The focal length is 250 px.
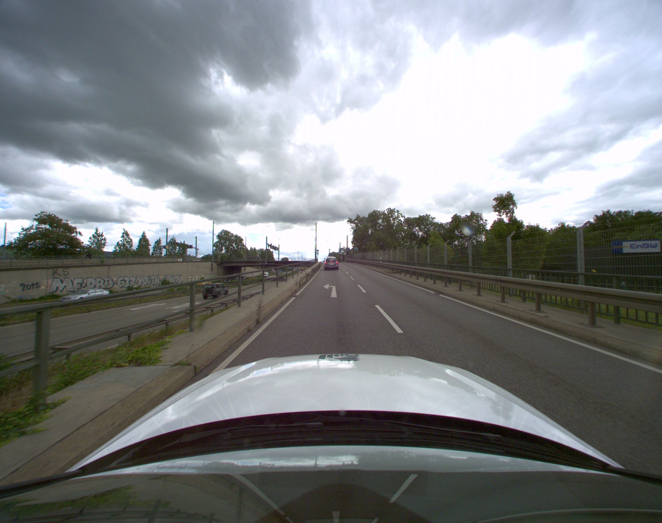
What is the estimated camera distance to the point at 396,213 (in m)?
63.8

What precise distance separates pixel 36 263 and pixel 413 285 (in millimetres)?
49687

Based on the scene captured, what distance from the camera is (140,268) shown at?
4454 cm

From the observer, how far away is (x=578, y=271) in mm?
6258

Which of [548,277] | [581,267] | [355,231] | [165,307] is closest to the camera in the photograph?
[581,267]

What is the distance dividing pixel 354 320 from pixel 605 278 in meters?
5.59

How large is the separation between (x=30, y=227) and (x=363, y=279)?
53.1 metres

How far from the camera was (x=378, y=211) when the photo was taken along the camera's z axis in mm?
66297

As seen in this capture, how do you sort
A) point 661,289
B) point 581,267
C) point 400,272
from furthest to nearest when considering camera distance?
point 400,272 → point 581,267 → point 661,289

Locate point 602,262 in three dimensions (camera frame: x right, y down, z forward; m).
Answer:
(6.10, 0.07, 5.67)

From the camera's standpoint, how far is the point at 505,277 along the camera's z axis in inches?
341

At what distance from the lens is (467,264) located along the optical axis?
11596 mm

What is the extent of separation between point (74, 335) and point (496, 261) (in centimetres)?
1953

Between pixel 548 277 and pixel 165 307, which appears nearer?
pixel 548 277

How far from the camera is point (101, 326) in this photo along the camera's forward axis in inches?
539

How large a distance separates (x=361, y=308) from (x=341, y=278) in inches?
408

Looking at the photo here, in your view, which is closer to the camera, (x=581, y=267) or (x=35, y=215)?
(x=581, y=267)

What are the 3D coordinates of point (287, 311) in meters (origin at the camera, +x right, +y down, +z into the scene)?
(-1.44, 1.53, 7.46)

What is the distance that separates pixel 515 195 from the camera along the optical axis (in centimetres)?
1077

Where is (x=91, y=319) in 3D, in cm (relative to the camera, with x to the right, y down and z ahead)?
(-1582, 380, 1606)

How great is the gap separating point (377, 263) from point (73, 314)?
26874 mm

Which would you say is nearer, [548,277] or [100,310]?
[548,277]

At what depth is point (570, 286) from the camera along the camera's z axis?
5.41 meters
